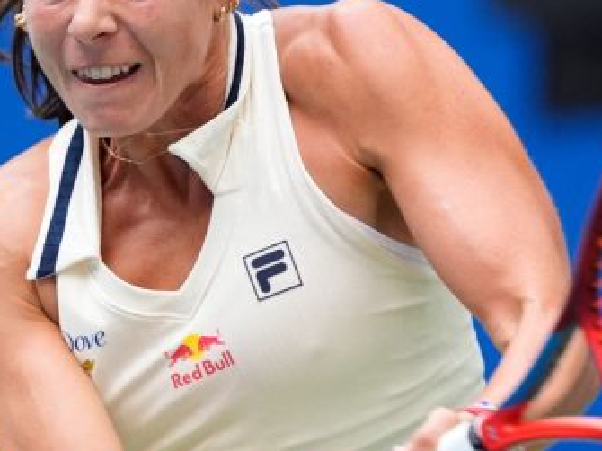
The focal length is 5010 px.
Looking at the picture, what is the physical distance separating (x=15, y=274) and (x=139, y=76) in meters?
0.44

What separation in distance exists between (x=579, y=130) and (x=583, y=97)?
64 millimetres

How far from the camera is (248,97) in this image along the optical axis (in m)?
5.89

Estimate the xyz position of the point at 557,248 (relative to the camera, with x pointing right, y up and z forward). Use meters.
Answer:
(0.29, -0.03, 5.60)

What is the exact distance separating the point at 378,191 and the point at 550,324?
0.50m

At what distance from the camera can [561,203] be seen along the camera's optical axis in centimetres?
995

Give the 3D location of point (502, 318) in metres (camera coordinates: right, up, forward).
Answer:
(0.22, -0.10, 5.47)

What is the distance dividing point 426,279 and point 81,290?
412 mm

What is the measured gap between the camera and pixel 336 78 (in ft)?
18.9

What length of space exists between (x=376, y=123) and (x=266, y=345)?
0.30m

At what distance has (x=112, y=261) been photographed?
5.92 m

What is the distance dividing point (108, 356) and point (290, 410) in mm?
223

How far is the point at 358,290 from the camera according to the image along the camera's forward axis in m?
5.80

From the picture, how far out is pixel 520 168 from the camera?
18.8ft

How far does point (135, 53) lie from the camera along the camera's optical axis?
5510 mm

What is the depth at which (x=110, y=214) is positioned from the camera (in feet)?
19.6

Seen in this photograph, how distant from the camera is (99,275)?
5857 millimetres

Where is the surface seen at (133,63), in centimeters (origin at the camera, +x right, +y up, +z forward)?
(-18, 18, 554)
